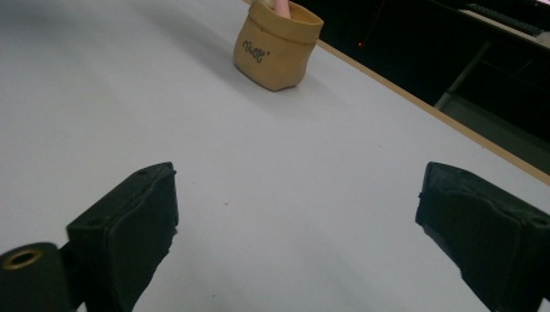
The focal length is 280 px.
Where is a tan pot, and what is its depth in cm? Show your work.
Location: (278, 39)
Opposite edges: (241, 31), (309, 57)
Span in the image = sqrt((309 - 241)**2 + (57 - 31)**2) = 73 px
Real span ~ 7.8 cm
Depth = focal length * real span / span in the image = 280 * 7.8 / 73 = 29.9 cm
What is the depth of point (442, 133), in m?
0.361
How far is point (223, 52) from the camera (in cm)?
35.2
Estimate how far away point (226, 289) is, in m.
0.142
